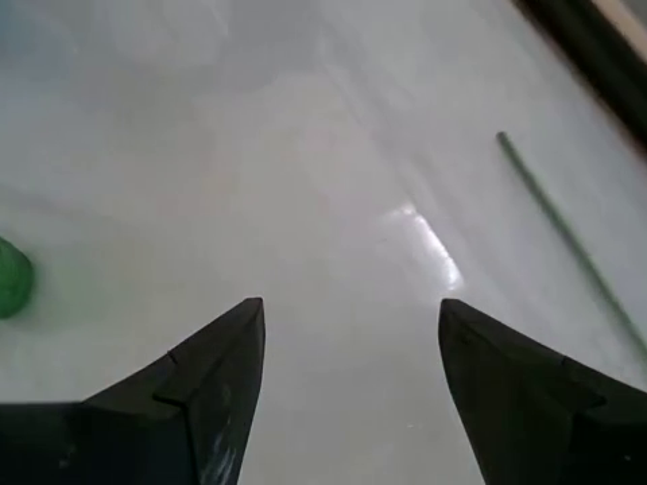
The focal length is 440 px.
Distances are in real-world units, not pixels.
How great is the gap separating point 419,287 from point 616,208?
0.393 feet

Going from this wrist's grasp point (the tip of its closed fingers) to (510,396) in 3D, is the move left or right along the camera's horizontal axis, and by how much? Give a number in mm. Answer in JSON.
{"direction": "right", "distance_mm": 24}

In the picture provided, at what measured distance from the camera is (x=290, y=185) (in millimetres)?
299

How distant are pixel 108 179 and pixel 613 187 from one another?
13.41 inches

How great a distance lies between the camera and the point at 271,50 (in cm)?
32.4

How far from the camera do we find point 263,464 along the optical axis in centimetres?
26.5

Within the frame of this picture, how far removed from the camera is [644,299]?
240 mm

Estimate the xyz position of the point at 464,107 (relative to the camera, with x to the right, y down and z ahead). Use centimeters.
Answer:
(9.1, -8.7, 28.4)

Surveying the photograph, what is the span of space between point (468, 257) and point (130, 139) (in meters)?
0.26

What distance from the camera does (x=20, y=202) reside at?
34.3cm

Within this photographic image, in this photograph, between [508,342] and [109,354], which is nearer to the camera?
[508,342]

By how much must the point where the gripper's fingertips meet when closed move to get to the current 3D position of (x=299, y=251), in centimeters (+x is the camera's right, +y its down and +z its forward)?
(-2.4, -1.4, 17.9)

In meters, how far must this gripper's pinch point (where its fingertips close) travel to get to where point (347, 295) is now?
0.17

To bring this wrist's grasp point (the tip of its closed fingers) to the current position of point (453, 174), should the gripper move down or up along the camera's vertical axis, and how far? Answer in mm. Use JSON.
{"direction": "up", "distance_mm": 62}

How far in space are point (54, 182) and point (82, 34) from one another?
13.2cm

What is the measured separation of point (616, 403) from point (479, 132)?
0.800ft

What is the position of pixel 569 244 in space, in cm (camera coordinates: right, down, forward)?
(14.1, 0.1, 25.4)

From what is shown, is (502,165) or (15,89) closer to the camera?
(502,165)

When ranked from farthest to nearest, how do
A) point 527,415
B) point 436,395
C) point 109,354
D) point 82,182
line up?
point 82,182
point 109,354
point 436,395
point 527,415

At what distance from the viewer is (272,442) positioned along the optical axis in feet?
0.87

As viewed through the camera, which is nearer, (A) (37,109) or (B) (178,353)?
(B) (178,353)

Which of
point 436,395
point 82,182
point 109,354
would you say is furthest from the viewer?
point 82,182

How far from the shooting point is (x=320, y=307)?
0.28m

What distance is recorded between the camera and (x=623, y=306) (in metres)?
0.24

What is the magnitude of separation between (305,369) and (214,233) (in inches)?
4.38

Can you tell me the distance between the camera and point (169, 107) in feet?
1.09

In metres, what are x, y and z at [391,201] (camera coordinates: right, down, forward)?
(0.043, -0.026, 0.282)
